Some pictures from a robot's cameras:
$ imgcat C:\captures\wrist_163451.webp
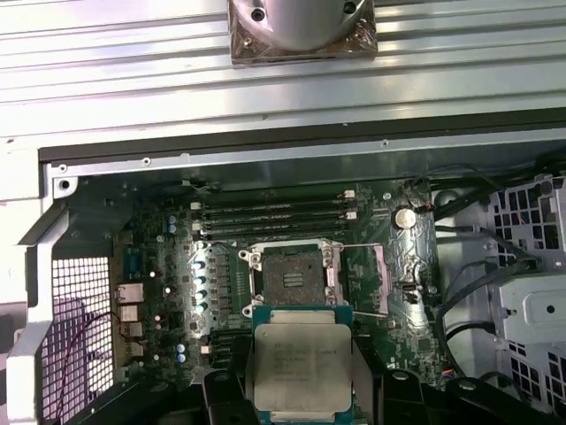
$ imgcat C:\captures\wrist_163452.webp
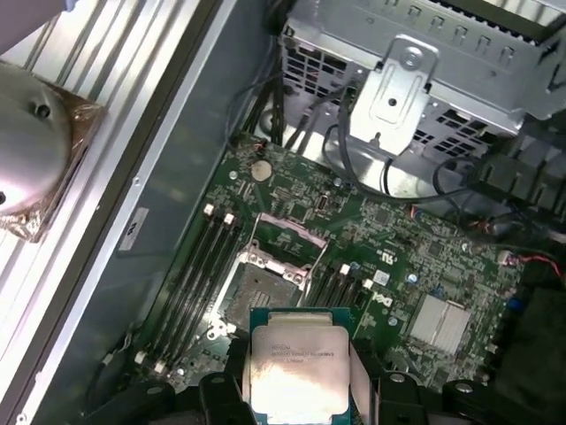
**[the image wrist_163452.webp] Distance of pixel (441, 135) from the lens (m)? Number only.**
0.311

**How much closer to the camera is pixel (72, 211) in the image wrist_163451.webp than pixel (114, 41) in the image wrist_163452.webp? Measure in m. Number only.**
0.150

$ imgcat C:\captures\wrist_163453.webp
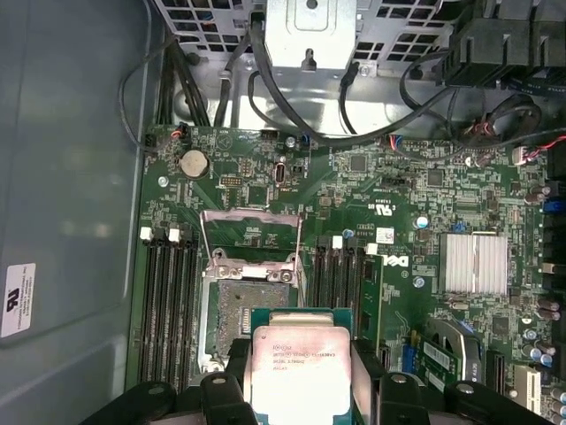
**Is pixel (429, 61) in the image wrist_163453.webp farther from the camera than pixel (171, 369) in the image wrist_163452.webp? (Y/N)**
N

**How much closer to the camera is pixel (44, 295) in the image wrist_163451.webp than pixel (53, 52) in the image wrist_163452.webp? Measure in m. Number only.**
0.161

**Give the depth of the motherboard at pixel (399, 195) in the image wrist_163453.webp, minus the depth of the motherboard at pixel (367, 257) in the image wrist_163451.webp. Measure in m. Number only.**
-0.082

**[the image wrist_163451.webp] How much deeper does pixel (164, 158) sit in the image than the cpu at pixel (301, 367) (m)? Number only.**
0.050

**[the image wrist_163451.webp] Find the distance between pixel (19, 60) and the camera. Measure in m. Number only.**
0.380

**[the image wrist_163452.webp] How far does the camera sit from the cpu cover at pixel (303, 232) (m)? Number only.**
0.329

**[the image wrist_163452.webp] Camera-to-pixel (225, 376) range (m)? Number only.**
0.110

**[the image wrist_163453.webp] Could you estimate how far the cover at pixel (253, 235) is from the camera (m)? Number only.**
0.262

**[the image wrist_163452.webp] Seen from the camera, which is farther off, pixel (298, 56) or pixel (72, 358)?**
pixel (298, 56)

